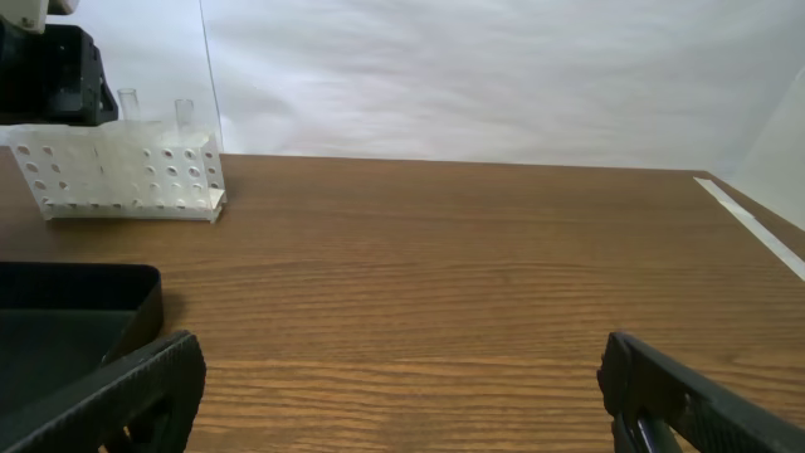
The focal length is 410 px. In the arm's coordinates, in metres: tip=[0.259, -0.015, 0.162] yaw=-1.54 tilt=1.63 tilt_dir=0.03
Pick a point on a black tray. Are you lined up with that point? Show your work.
Black tray: at (79, 308)
Going straight down, the gripper lands: below the picture
Offset right in the picture ≈ -0.258 m
Offset up in the picture ≈ 0.161 m
Picture right, in the arm's axes = (cos(yaw), sin(yaw)) = (cos(-1.54), sin(-1.54)) = (0.031, -1.000)
Picture up, in the arm's axes = (-sin(yaw), cos(yaw)) = (1.000, 0.031)
Move = offset right × picture right + offset up × picture up = -0.258 × (0.031, -1.000) + 0.161 × (1.000, 0.031) = (0.153, 0.263) m
Target = tip + move = (0.259, -0.015) + (0.153, 0.263) = (0.412, 0.248) m
Length of the move = √(0.153² + 0.263²) = 0.304 m
Lined up (within 0.02 m)? 0.304 ≥ 0.02, so no
